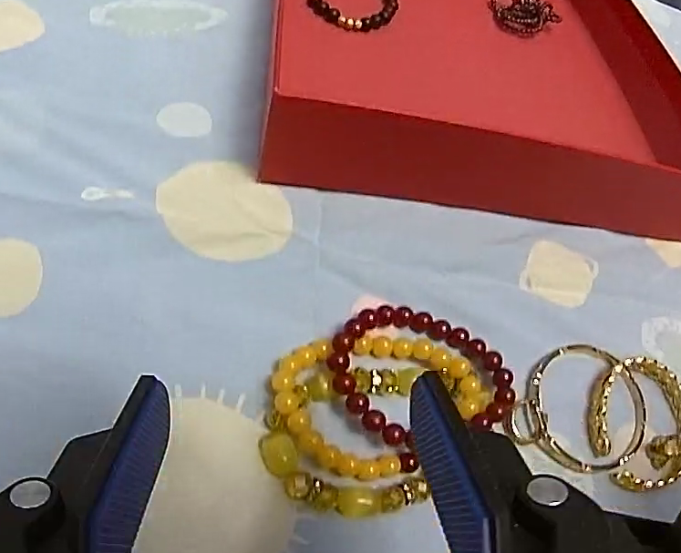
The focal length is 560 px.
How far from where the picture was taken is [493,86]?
294 millimetres

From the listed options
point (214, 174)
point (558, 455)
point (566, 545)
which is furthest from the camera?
point (214, 174)

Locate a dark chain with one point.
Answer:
[525,11]

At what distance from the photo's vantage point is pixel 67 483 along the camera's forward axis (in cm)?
8.0

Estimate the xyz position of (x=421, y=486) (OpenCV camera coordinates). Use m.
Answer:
(0.027, 0.068, 0.172)

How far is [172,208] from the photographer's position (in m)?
0.205

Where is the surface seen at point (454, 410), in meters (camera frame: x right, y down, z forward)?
(0.023, 0.026, 0.107)

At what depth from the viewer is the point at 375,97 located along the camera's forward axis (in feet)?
0.862

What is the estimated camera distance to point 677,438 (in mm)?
207

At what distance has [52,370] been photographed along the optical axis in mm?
164

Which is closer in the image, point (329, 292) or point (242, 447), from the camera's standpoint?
point (242, 447)

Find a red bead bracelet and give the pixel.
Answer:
(455, 343)

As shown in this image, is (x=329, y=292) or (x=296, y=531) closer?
(x=296, y=531)

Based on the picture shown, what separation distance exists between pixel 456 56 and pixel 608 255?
0.141 metres

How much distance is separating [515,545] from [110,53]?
260 mm

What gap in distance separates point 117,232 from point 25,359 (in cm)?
5.8

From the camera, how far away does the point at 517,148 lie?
0.675 ft

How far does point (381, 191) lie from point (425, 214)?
0.070 ft

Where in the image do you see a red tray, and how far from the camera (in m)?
(478, 179), 0.222 m

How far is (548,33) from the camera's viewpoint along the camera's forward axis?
0.345 metres
